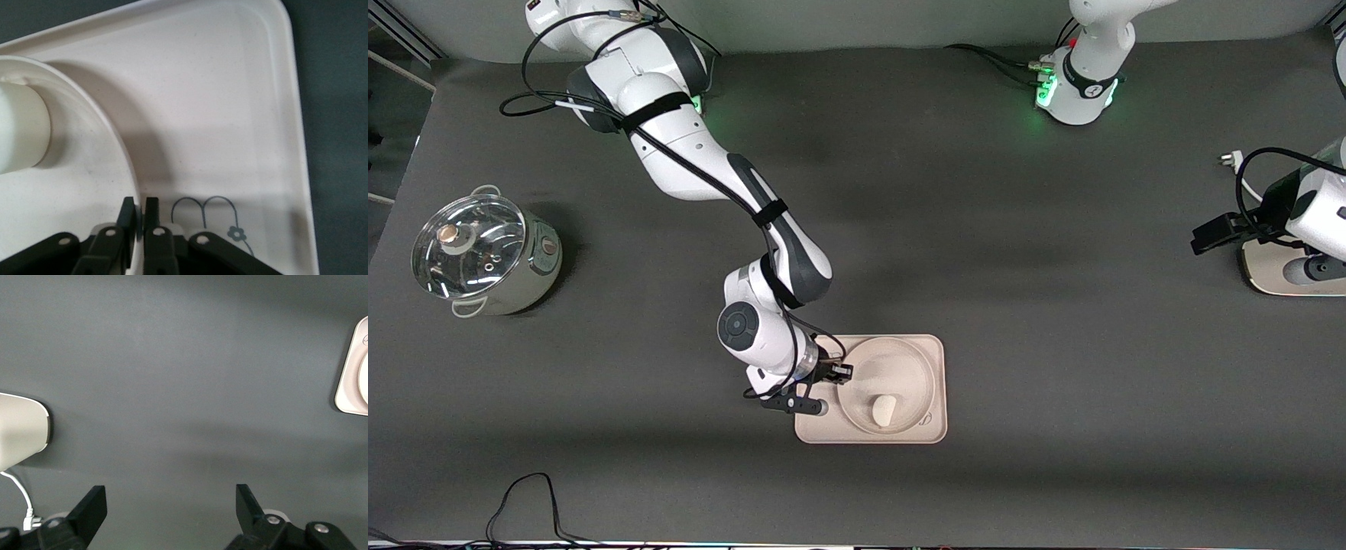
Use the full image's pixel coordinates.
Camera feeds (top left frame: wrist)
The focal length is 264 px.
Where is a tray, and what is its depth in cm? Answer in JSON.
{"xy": [218, 96], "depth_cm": 15.1}
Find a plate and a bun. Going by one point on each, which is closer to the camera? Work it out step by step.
Plate: pixel (35, 218), depth ≈ 20.0 cm
Bun: pixel (8, 126), depth ≈ 15.6 cm
Depths: 15.6 < 20.0
Answer: bun
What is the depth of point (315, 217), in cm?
14.1
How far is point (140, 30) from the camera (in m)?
0.162
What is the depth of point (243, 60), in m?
0.144
